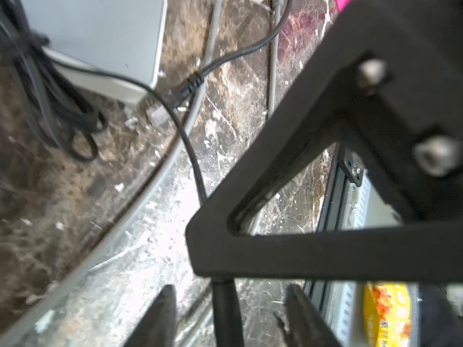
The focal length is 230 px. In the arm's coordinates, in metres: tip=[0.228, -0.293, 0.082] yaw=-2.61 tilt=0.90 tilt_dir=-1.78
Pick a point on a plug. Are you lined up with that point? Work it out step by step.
Plug: at (228, 319)
Where the gripper would land if lowered straight down: (155, 263)
Error right in the picture ≈ -0.021 m, after correcting for the viewing angle (in raw pixels, the point is right of the landing spot)
Error up in the picture ≈ 0.006 m, after correcting for the viewing angle (in raw pixels, the point is below the landing spot)
Picture right, in the arm's axes = (cos(yaw), sin(yaw)) = (cos(-2.61), sin(-2.61)) = (-0.862, -0.507)
Picture up, in the arm's axes = (-sin(yaw), cos(yaw)) = (0.507, -0.862)
Move = error right × picture right + error up × picture up = -0.021 × (-0.862, -0.507) + 0.006 × (0.507, -0.862) = (0.021, 0.005) m
New position = tip + move = (0.228, -0.293) + (0.021, 0.005) = (0.249, -0.288) m
Distance to move = √(0.021² + 0.005²) = 0.022 m
Lined up (within 0.02 m)? 0.022 ≥ 0.02, so no
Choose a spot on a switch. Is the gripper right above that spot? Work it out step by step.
Switch: at (91, 14)
Where the gripper would land if lowered straight down: (155, 263)
Error right in the picture ≈ -0.051 m
Error up in the picture ≈ 0.125 m
Picture right, in the arm's axes = (cos(yaw), sin(yaw)) = (cos(-2.61), sin(-2.61)) = (-0.862, -0.507)
Picture up, in the arm's axes = (-sin(yaw), cos(yaw)) = (0.507, -0.862)
Move = error right × picture right + error up × picture up = -0.051 × (-0.862, -0.507) + 0.125 × (0.507, -0.862) = (0.107, -0.082) m
New position = tip + move = (0.228, -0.293) + (0.107, -0.082) = (0.335, -0.375) m
Distance to move = √(0.107² + (-0.082)²) = 0.135 m
Lined up (within 0.02 m)? 0.135 ≥ 0.02, so no
